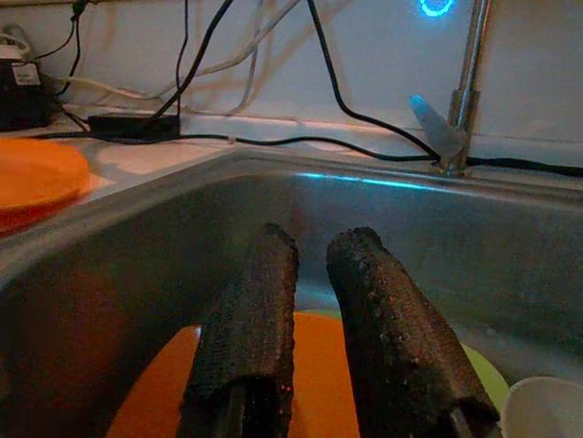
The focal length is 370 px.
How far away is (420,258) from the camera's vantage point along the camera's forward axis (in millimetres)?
392

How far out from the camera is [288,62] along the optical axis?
47.7 cm

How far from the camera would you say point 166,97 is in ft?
1.851

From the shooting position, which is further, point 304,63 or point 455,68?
point 304,63

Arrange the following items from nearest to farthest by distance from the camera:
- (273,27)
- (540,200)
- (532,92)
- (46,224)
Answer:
(46,224)
(540,200)
(532,92)
(273,27)

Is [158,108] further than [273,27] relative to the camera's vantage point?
Yes

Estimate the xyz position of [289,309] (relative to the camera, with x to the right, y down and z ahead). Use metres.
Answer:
(0.000, 0.018, 0.068)

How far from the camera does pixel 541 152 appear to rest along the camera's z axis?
40.2 centimetres

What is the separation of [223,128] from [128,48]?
200 millimetres

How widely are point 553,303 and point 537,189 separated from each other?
11.0cm

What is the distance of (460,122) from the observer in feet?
1.253

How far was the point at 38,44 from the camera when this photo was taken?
641 millimetres

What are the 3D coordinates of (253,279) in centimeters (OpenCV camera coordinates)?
(-0.7, 1.3, 7.2)

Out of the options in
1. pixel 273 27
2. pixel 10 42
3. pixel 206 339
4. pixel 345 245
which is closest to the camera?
pixel 206 339

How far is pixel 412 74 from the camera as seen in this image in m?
0.421

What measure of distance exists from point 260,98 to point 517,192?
1.118 ft

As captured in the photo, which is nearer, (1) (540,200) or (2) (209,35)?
(1) (540,200)

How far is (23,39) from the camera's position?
64.8cm

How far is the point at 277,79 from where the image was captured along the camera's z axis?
0.493 m

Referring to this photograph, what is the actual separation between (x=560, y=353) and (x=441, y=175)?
0.668 ft

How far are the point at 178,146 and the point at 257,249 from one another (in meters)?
0.460

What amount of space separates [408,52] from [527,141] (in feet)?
0.552

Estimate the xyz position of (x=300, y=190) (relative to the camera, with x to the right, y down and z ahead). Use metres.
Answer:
(0.011, -0.027, 0.416)
